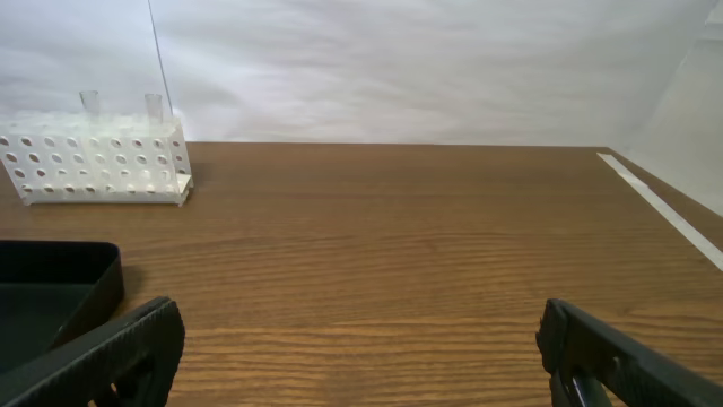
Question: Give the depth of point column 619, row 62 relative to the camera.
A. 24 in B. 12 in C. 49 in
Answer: A

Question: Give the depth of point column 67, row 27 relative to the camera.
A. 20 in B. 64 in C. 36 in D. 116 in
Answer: A

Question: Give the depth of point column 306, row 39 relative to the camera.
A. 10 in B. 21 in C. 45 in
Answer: B

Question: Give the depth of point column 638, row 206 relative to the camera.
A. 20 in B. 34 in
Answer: A

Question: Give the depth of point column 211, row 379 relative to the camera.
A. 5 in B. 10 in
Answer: B

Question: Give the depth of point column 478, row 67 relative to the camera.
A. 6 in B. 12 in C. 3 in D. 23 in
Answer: D

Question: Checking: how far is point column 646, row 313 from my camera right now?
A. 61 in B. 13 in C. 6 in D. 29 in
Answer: B

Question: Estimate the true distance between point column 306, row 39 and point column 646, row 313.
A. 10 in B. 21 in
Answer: B

